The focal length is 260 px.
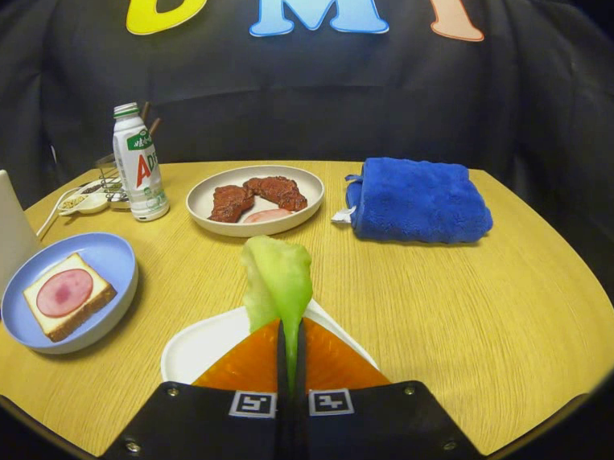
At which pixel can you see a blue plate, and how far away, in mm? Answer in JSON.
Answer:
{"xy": [113, 256], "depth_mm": 258}

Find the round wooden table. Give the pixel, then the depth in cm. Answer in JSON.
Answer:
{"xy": [455, 320], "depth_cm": 20.3}

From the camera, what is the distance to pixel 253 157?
0.64 metres

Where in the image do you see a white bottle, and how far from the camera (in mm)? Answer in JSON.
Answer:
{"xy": [139, 165], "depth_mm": 314}

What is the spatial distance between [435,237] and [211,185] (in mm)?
373

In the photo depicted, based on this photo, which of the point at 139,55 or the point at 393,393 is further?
the point at 139,55

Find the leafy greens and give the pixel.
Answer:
[278,281]

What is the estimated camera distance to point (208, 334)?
0.19 meters

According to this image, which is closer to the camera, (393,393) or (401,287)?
(393,393)

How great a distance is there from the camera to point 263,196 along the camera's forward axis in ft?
1.33

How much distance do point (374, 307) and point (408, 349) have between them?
0.06m

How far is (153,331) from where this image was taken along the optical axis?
0.20 meters

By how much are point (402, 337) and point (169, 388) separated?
7.50 inches

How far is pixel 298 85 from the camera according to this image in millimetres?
529

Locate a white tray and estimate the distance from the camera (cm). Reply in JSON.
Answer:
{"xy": [198, 349], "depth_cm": 17.3}

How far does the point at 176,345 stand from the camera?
0.554 ft

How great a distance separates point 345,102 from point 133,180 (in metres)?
0.50

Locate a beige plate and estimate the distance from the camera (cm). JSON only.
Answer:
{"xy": [207, 195], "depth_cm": 41.8}

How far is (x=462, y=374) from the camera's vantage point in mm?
152

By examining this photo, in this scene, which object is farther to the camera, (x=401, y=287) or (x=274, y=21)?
(x=274, y=21)

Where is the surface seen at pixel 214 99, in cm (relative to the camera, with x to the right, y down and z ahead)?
(-23.2, -37.6, 54.5)

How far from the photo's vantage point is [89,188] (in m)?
0.44

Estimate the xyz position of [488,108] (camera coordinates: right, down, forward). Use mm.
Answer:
(505, -363, 496)
